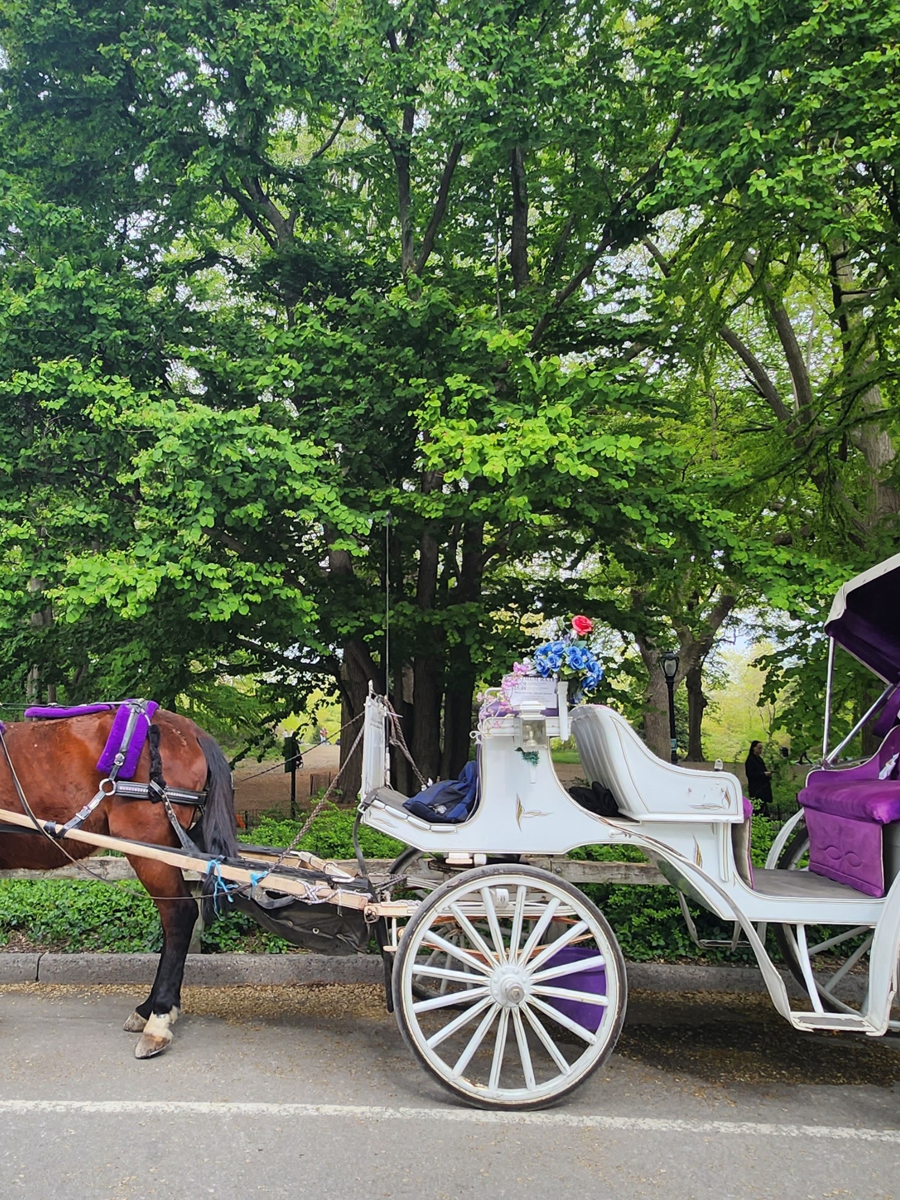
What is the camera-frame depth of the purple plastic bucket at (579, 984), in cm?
379.9
